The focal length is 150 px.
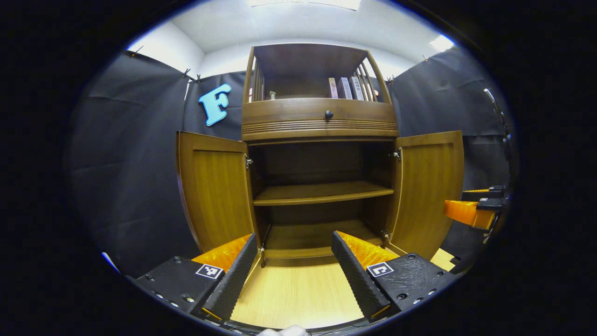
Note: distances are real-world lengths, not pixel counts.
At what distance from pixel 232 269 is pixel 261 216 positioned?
1.793ft

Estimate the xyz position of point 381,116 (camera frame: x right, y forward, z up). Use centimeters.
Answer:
(30.4, 44.0, 21.5)

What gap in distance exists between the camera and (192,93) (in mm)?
789

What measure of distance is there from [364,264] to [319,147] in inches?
29.51

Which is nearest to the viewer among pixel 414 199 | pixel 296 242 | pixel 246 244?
pixel 246 244

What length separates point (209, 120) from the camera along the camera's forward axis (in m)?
0.848

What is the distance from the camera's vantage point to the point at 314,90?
769 mm

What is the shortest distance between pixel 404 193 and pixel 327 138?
13.96 inches

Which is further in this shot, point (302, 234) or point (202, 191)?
point (302, 234)

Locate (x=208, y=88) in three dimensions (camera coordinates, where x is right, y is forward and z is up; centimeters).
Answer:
(-66.6, 81.8, 69.7)

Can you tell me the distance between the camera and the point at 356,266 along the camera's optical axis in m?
0.076

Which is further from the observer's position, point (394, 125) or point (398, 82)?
point (398, 82)

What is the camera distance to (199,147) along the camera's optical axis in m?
0.222

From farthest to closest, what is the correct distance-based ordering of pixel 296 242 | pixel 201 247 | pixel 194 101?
1. pixel 194 101
2. pixel 296 242
3. pixel 201 247

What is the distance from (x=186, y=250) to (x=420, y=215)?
1271mm

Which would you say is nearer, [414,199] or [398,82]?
[414,199]

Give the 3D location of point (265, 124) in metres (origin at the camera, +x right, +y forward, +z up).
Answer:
(-0.096, 0.436, 0.160)

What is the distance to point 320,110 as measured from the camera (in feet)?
1.438

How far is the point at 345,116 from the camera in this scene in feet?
1.444

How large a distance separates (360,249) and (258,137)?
16.53 inches

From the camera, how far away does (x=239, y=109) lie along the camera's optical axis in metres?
0.871

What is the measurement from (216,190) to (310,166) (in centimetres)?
57.8

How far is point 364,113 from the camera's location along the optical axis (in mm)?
440
